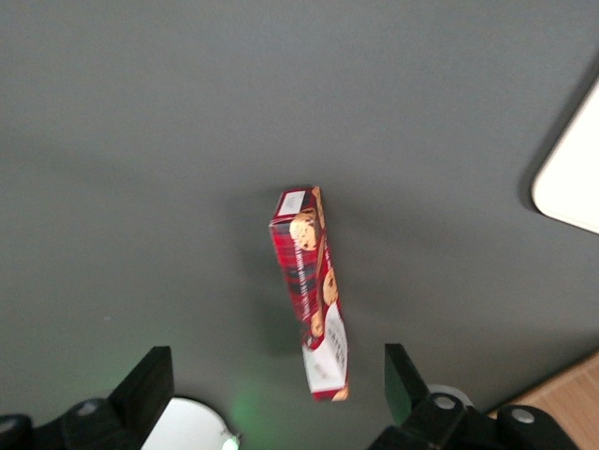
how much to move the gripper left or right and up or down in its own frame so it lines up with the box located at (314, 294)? right by 25 millimeters / down by 41 millimeters
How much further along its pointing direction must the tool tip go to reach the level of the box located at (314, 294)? 183 millimeters
